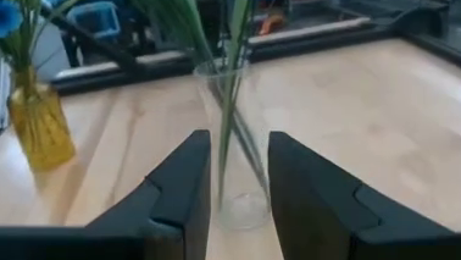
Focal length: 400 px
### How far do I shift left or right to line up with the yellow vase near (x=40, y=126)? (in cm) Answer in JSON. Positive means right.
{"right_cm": -21.5}

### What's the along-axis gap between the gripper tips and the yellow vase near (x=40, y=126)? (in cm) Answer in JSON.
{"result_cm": 33.9}

